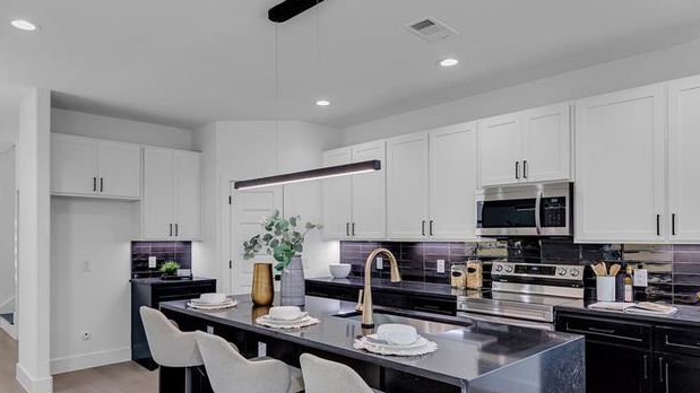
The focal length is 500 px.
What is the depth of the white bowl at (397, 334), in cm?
209.8
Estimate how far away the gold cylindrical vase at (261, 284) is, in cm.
324.2
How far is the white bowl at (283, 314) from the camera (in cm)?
269.7
